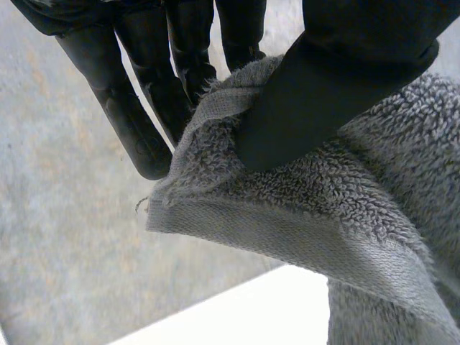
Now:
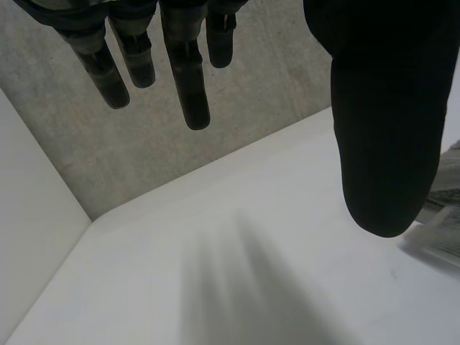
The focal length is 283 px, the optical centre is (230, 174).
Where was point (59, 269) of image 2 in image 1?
out of view
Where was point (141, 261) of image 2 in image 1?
out of view
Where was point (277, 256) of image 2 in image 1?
out of view
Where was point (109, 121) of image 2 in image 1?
[74, 267]
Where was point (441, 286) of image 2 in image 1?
out of view
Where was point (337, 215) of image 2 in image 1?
out of view
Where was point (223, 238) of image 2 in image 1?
out of view
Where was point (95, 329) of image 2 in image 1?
out of view
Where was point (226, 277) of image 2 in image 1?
out of view
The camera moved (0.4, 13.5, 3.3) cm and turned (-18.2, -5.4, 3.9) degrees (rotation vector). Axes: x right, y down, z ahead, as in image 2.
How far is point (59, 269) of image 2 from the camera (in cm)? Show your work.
Same point in image 1: out of view, so can't triangulate
Depth ≈ 48.2 cm
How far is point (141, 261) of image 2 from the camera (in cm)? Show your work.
Same point in image 1: out of view, so can't triangulate
Depth ≈ 39.0 cm
